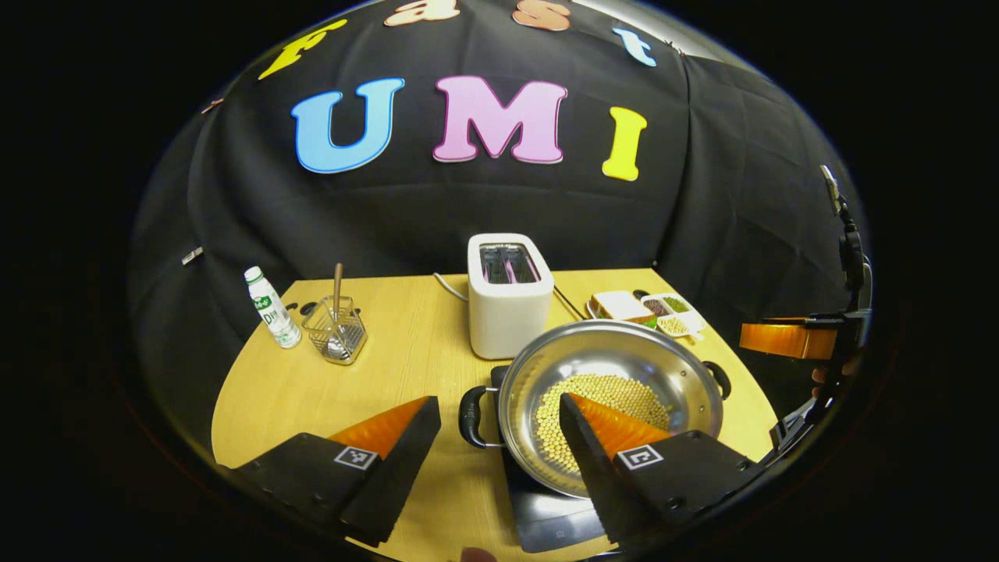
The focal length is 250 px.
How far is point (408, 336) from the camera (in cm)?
45.9
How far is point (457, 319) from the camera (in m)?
0.512
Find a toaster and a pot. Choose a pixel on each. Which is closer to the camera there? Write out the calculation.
Toaster: at (508, 297), depth ~ 32.9 cm
Pot: at (608, 389), depth ~ 28.7 cm
Compare the depths: 28.7 < 32.9
Closer to the camera: pot
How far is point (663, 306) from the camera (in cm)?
50.0
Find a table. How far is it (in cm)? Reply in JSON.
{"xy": [390, 367], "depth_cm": 38.7}
